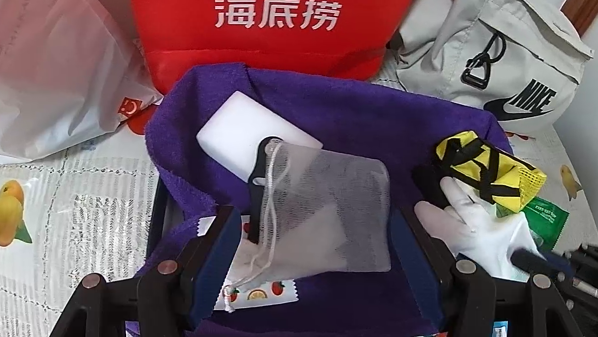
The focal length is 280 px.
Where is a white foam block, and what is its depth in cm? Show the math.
Pixel: (247, 127)
Endpoints: (236, 176), (276, 114)
Size in the image = sqrt((276 - 236)**2 + (176 - 114)**2) = 74 px
Real size ~ 5.3 cm
Distance = focal length * real size / size in the image = 280 * 5.3 / 74 = 20.1 cm
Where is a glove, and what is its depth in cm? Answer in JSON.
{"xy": [471, 219], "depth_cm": 18.1}
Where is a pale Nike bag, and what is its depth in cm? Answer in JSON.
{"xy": [503, 49], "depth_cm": 23.2}
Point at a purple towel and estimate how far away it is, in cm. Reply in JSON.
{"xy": [343, 104], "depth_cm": 25.8}
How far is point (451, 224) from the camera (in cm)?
18.6
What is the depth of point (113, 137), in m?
0.20
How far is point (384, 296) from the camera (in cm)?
18.3
